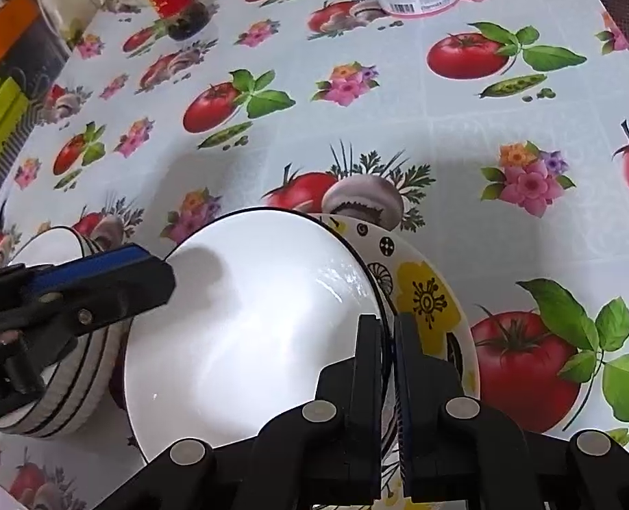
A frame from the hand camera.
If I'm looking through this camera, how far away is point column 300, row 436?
75 millimeters or so.
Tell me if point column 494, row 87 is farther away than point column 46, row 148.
no
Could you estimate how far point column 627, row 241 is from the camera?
Maybe 189 millimeters.
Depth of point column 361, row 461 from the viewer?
Somewhere near 72 millimeters.
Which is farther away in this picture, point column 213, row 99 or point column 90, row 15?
My answer is point column 90, row 15.
